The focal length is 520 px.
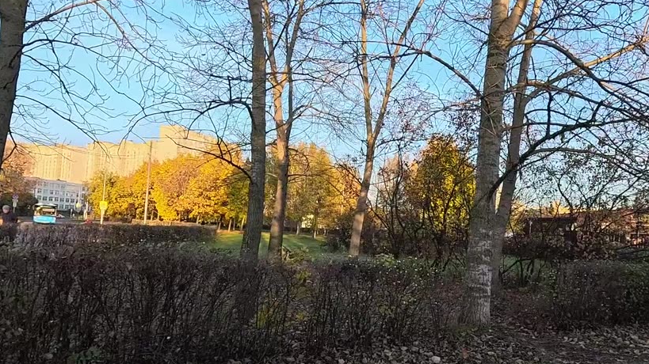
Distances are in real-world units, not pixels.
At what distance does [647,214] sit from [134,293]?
13.3 m

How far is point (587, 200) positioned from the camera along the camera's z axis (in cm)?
1302

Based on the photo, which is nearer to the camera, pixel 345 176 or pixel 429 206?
pixel 429 206

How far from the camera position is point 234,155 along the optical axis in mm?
10237

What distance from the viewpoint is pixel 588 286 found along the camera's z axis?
7700 millimetres

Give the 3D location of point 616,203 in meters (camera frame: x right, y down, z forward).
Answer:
(7.63, 0.57, 13.05)

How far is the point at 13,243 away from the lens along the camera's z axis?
560 centimetres

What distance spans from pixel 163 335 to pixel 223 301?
58 centimetres

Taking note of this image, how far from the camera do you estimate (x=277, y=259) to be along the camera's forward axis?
6756mm

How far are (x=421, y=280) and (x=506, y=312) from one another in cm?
242

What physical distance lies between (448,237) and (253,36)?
7496 millimetres

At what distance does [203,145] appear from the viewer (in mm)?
9054

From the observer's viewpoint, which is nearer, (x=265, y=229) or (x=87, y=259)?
(x=87, y=259)

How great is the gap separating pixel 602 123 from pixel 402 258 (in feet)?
27.4

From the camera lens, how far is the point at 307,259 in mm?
9414

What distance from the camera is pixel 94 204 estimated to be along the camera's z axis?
69762 mm

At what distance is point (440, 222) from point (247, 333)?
33.0 feet

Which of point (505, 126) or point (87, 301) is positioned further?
point (505, 126)

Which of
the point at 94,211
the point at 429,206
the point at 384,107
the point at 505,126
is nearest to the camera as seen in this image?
the point at 505,126

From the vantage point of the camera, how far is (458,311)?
658 centimetres

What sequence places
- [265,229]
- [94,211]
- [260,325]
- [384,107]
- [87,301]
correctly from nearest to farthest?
[87,301]
[260,325]
[384,107]
[265,229]
[94,211]

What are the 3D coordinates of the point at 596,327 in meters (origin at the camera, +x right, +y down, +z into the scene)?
(4.25, 2.29, 7.73)

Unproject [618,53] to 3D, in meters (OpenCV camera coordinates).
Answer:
(4.51, -1.97, 7.82)
